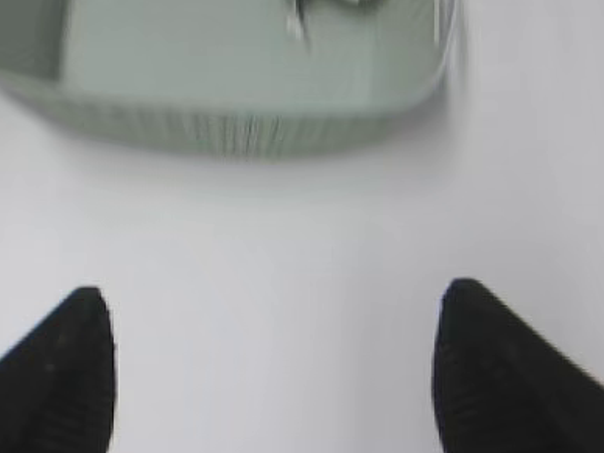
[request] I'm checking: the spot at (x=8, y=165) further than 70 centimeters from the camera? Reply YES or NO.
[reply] NO
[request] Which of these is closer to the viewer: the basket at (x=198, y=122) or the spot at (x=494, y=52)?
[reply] The basket at (x=198, y=122)
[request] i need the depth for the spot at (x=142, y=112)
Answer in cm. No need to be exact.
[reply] 30 centimeters
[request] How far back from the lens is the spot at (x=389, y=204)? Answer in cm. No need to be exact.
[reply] 37 centimeters
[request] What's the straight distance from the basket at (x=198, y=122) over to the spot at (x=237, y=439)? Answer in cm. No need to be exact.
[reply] 14 centimeters
